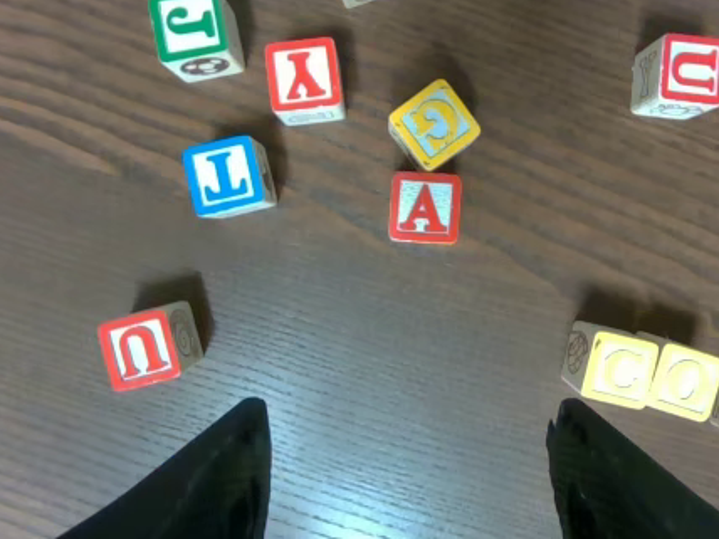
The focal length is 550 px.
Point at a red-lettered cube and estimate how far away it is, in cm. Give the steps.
Location: (299, 61)
Endpoints: (268, 86), (340, 77)
Size in the image = sqrt((340 - 268)**2 + (86 - 77)**2) = 73 px
Actual size ~ 3.1 cm
Distance = focal length * actual size / size in the image = 550 * 3.1 / 73 = 23.4 cm
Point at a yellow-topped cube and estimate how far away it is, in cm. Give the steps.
Location: (434, 128)
Endpoints: (404, 149), (463, 104)
Size in the image = sqrt((463 - 404)**2 + (149 - 104)**2) = 74 px
Actual size ~ 3.2 cm
Distance = focal length * actual size / size in the image = 550 * 3.2 / 74 = 23.8 cm
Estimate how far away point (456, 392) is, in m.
0.268
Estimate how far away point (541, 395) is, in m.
0.270
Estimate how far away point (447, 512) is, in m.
0.268
